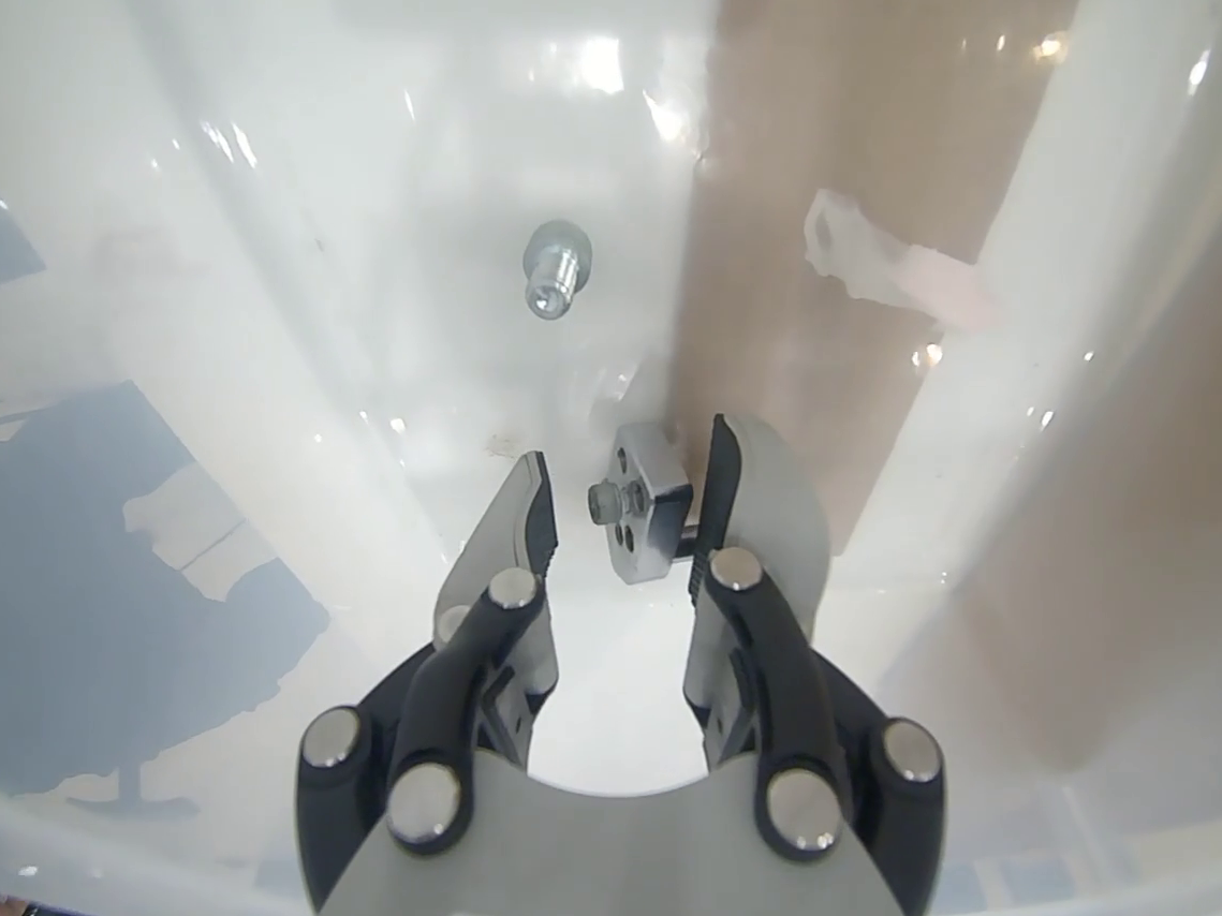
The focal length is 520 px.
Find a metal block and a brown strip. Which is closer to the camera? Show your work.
Metal block: at (641, 510), depth ≈ 11.4 cm
Brown strip: at (796, 131), depth ≈ 8.6 cm
Compare the depths: 8.6 < 11.4
Closer to the camera: brown strip
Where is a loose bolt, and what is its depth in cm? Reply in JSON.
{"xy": [553, 278], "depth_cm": 8.7}
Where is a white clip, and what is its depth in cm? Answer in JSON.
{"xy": [892, 274], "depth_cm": 10.3}
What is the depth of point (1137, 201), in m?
0.09
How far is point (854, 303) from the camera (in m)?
0.11
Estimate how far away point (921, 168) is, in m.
0.09
